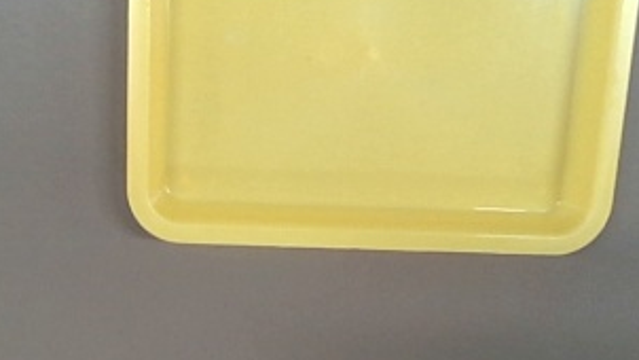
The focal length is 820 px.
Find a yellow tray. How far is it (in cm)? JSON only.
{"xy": [161, 39], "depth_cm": 55.8}
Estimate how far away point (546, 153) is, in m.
0.584
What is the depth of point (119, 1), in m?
0.562
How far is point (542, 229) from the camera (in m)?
0.578
